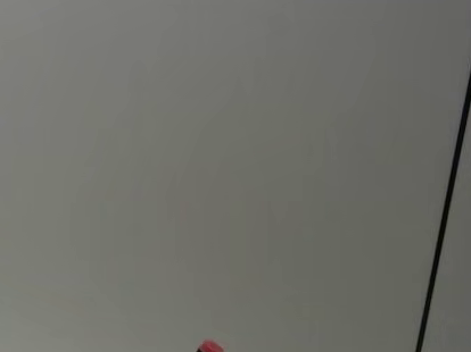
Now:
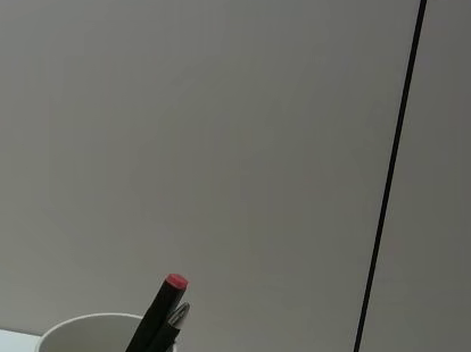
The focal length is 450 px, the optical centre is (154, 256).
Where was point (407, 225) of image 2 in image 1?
[463, 278]
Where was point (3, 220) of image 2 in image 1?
[28, 267]
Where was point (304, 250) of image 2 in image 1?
[347, 303]
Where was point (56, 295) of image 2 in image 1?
[81, 344]
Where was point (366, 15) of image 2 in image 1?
[414, 56]
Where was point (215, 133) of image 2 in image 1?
[249, 180]
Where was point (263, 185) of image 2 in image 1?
[301, 234]
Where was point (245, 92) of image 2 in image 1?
[281, 137]
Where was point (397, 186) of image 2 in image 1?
[451, 236]
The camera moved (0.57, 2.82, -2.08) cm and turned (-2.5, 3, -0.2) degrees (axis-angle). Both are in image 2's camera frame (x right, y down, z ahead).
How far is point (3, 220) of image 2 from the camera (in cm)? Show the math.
In image 1: (28, 267)
Lens distortion: small
Corrected for the turn = (28, 267) rotated by (2.5, -3, 0.2) degrees = (2, 247)
Disparity in y = 247 - 220 = 27 px
Pixels from centre = 247 - 256 = -9 px
Depth = (focal length · move down - pixels from centre · move ahead) / disparity = (450 · 2.82 - (-9) · (-2.08)) / 27 = (1269 - 18.72) / 27 = 1250.28 / 27 = 46.3 cm
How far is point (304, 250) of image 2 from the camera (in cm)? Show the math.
In image 1: (347, 303)
Lens distortion: small
Corrected for the turn = (347, 303) rotated by (2.5, -3, 0.2) degrees = (319, 283)
Disparity in y = 283 - 250 = 33 px
Pixels from centre = 283 - 256 = 27 px
Depth = (focal length · move down - pixels from centre · move ahead) / disparity = (450 · 2.82 - 27 · (-2.08)) / 33 = (1269 - (-56.16)) / 33 = 1325.16 / 33 = 40.2 cm
